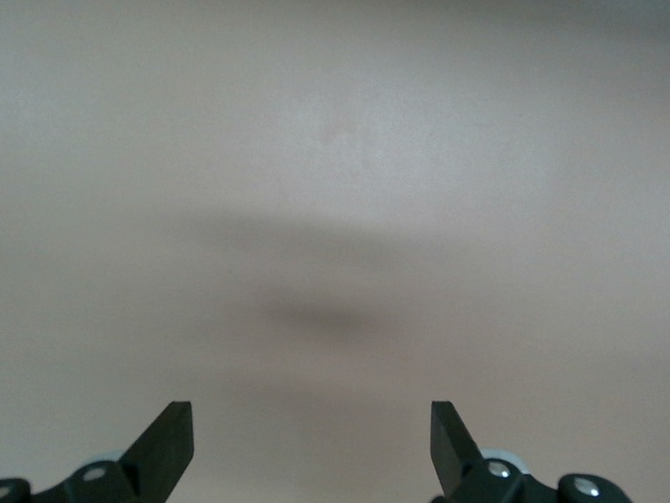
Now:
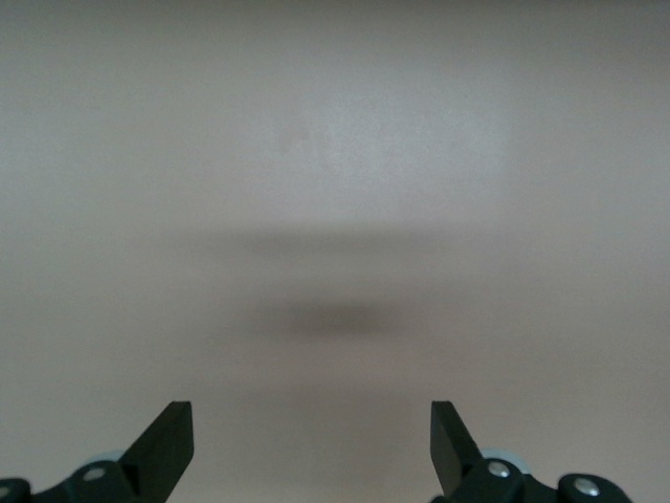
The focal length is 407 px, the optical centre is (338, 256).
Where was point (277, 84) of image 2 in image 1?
[330, 70]
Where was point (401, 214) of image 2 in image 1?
[436, 224]
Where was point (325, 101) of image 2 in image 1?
[377, 96]
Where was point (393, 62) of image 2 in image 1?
[453, 67]
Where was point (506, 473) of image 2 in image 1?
on the gripper
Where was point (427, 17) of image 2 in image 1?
[495, 26]
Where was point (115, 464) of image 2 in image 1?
on the gripper
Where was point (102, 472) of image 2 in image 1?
on the gripper
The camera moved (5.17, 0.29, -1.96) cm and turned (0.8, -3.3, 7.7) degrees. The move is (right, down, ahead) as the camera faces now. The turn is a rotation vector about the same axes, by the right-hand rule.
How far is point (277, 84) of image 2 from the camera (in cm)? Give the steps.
Match in image 1: (330, 70)
Lens distortion: small
With the camera's turn undone = (330, 70) rotated by (-0.8, 3.3, -7.7) degrees = (329, 78)
Parallax in x = 329 - 277 = 52 px
Pixels from centre = 329 - 338 = -9 px
Depth = (focal length * move right - pixels from centre * move ahead) / parallax = (407 * 5.17 - (-9) * (-1.96)) / 52 = (2104.19 - 17.64) / 52 = 2086.55 / 52 = 40.1 cm
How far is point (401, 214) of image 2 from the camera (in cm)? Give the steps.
Match in image 1: (436, 224)
Lens distortion: small
With the camera's turn undone = (436, 224) rotated by (-0.8, 3.3, -7.7) degrees = (456, 215)
Parallax in x = 456 - 401 = 55 px
Pixels from centre = 456 - 338 = 118 px
Depth = (focal length * move right - pixels from centre * move ahead) / parallax = (407 * 5.17 - 118 * (-1.96)) / 55 = (2104.19 - (-231.28)) / 55 = 2335.47 / 55 = 42.5 cm
